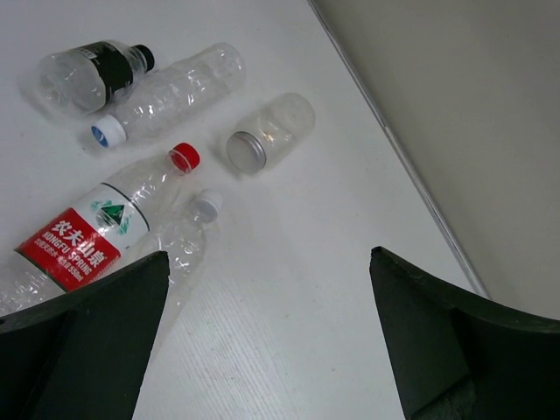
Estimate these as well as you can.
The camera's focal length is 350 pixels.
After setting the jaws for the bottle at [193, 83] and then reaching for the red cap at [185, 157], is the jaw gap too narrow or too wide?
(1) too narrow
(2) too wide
2
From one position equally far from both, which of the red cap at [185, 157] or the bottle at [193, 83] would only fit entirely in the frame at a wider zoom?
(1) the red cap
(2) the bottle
2
